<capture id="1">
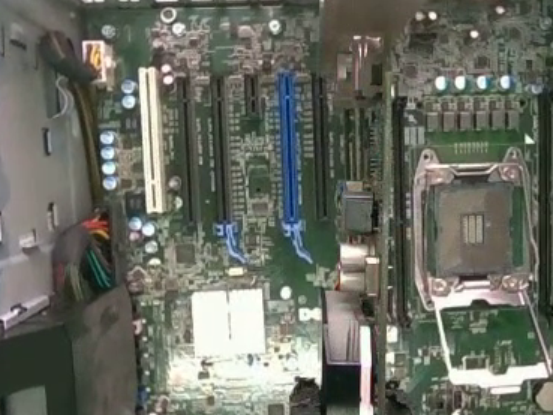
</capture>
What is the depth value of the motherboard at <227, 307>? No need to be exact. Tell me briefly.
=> 37 cm from the camera.
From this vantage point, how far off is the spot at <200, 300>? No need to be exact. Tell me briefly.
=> Estimated at 37 cm.
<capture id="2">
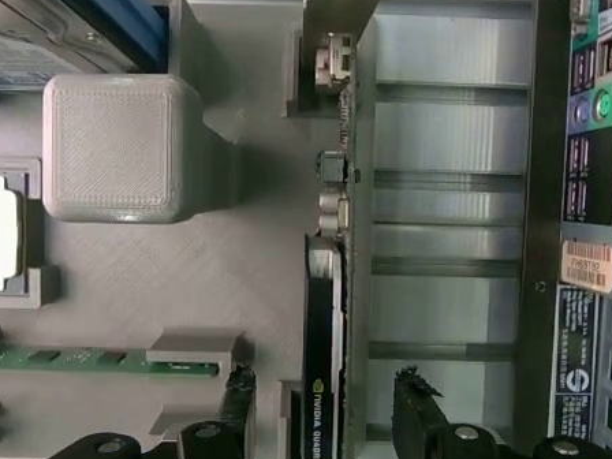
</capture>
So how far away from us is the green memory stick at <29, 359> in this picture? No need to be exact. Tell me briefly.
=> Somewhere near 23 cm.
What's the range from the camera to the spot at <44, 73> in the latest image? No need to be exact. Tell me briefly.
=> Looks like 20 cm.
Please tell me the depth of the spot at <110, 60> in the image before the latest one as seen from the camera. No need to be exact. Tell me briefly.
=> Somewhere near 35 cm.
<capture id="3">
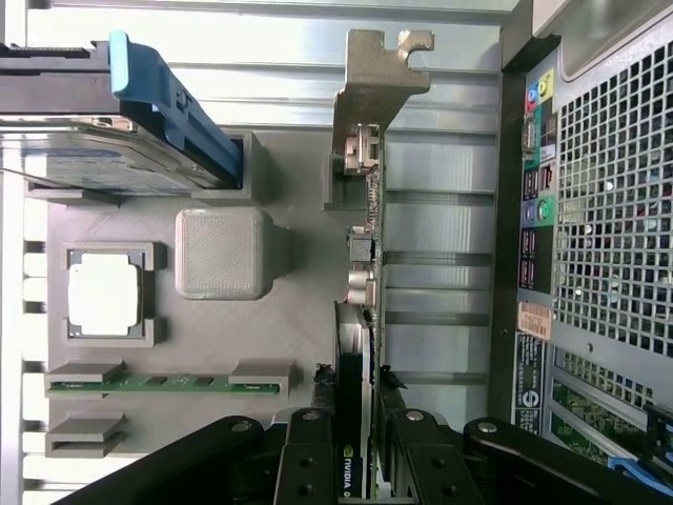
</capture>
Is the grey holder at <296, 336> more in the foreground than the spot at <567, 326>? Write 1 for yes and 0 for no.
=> 0
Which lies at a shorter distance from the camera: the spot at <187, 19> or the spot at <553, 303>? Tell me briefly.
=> The spot at <553, 303> is nearer the lens.
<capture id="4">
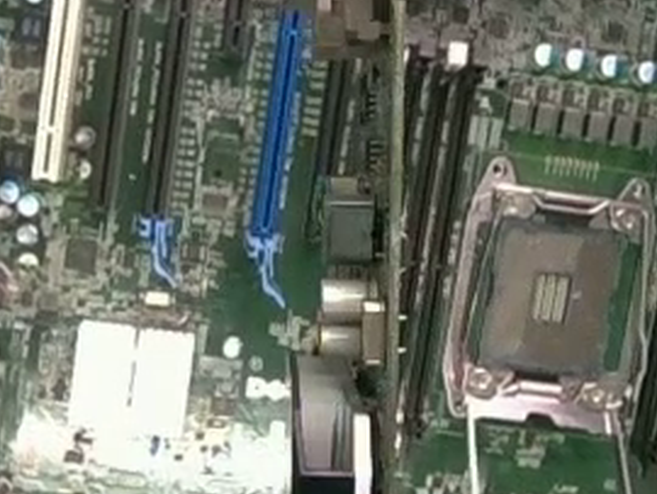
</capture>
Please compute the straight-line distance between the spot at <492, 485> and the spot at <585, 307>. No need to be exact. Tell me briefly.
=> Somewhere around 8 cm.
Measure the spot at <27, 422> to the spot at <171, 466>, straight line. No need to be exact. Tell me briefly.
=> 6 cm or so.
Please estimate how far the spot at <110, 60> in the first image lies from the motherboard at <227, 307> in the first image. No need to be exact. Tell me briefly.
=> It's about 16 cm.
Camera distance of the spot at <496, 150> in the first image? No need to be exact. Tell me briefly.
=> That's 37 cm.
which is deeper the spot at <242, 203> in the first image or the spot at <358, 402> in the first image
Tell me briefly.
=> I'd go with the spot at <242, 203> in the first image.
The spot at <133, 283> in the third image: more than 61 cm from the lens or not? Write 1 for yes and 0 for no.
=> 0
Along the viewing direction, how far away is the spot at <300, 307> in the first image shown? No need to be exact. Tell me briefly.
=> Roughly 37 cm.
